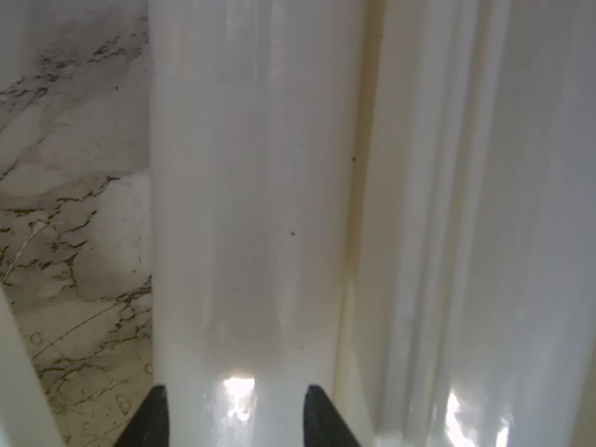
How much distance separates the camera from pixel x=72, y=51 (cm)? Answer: Pixel x=72, y=51 sits about 13 centimetres away.
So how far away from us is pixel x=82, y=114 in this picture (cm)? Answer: Around 13 centimetres.
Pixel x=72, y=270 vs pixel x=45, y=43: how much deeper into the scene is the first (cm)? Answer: Close to 2 centimetres.
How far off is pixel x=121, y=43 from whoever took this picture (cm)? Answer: It's roughly 13 centimetres from the lens.
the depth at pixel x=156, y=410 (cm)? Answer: Approximately 8 centimetres.
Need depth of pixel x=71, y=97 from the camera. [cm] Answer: It's roughly 13 centimetres from the lens.
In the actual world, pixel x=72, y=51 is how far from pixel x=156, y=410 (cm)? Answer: Roughly 12 centimetres.
